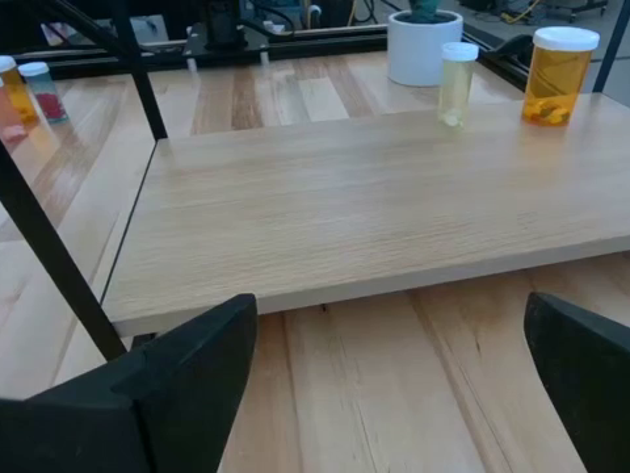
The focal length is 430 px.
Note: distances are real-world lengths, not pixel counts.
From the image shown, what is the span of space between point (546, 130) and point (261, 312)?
11.55 inches

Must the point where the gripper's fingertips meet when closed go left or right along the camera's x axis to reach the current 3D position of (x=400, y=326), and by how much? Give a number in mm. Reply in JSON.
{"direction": "right", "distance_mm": 32}

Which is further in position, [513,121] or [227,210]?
[513,121]

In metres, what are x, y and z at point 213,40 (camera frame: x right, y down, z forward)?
(-0.156, -0.303, 0.671)

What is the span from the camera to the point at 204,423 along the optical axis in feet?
0.263

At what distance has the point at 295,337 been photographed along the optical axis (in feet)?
0.833

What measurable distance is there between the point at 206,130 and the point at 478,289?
35.4 cm

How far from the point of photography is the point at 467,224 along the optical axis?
0.260 m

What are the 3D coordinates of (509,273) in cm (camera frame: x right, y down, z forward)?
(13.4, 2.6, 28.0)

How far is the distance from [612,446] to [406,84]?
58.2cm

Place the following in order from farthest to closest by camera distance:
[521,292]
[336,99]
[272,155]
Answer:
[336,99] > [272,155] > [521,292]

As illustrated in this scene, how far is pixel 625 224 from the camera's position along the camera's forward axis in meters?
0.248

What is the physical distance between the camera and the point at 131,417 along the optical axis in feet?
0.194

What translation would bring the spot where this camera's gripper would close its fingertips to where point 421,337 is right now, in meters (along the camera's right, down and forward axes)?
(0.043, 0.040, 0.139)

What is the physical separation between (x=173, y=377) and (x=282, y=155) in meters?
0.283

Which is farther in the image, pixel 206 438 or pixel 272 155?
pixel 272 155

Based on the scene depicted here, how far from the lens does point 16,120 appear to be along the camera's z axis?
0.504 metres

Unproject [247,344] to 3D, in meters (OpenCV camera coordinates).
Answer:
(-0.015, 0.025, 0.101)

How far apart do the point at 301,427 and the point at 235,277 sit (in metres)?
0.084

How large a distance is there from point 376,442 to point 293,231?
127mm

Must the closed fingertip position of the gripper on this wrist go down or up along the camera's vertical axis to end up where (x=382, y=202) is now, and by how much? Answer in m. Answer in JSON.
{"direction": "up", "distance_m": 0.041}

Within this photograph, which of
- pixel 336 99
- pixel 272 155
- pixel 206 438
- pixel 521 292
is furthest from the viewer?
pixel 336 99

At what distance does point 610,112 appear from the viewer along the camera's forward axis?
15.02 inches

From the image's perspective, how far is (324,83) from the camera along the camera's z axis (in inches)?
23.80

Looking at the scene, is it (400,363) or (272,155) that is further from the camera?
(272,155)

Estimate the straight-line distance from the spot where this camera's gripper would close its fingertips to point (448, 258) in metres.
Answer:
0.140

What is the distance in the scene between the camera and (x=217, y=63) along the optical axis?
0.679 meters
